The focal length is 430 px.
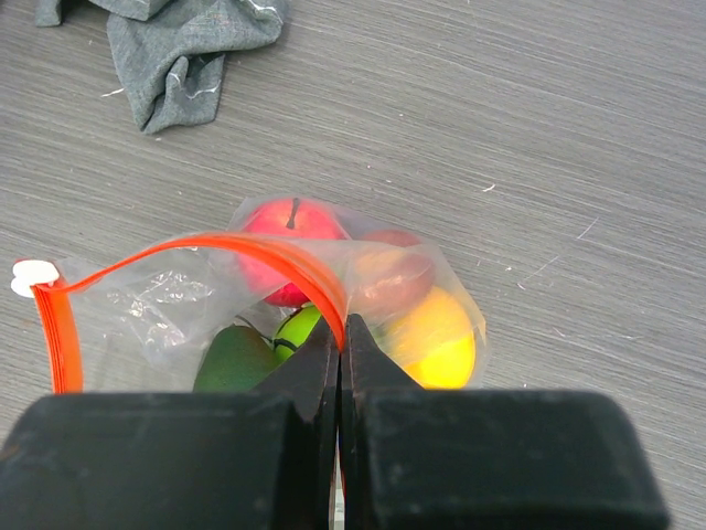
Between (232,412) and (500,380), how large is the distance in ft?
1.151

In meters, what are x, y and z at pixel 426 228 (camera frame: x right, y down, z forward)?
(0.067, -0.036, 0.369)

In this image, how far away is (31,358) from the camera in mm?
340

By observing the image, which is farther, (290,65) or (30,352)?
(290,65)

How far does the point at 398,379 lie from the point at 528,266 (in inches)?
12.37

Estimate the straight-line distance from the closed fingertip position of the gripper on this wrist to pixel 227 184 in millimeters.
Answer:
259

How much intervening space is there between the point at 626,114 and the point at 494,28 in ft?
0.477

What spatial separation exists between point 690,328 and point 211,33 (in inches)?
18.35

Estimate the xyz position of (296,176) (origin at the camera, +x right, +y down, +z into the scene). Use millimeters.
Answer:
(-44, -81, 374)

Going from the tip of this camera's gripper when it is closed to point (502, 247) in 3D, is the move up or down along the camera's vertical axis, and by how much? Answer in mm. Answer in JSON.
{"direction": "up", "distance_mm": 37}

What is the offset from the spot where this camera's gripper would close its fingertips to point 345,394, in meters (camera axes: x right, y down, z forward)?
(0.002, 0.005, -0.068)

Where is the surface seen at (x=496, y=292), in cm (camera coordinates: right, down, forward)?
(12.5, 1.8, 36.2)

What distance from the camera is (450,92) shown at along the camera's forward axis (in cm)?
39.2

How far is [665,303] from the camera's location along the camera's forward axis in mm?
365

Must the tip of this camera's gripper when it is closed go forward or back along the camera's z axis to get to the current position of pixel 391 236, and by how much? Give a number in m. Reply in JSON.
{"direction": "forward", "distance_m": 0.215}

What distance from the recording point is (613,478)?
3.0cm

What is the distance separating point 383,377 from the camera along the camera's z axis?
9.0cm

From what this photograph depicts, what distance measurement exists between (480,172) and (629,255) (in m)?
0.147

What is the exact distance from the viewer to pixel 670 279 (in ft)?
1.208

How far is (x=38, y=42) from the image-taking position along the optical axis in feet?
1.272

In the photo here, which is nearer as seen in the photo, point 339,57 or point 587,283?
point 587,283

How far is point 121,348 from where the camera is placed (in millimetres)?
350

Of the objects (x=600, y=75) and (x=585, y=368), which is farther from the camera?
(x=600, y=75)

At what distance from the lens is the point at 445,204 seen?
0.374 meters

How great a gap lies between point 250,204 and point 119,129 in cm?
13.8
